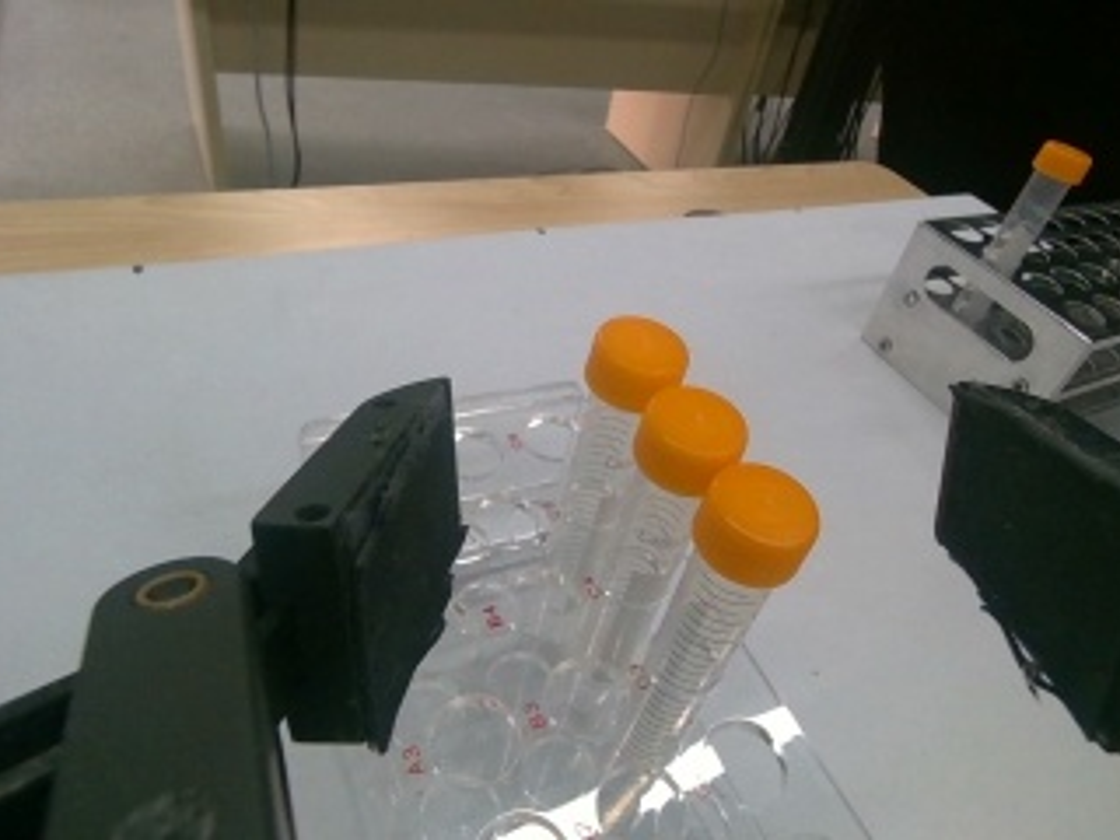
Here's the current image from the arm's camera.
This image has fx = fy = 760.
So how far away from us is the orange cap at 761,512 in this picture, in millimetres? About 131 millimetres
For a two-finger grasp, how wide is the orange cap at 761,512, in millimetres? About 19 millimetres
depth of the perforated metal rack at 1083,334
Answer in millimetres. About 319 millimetres
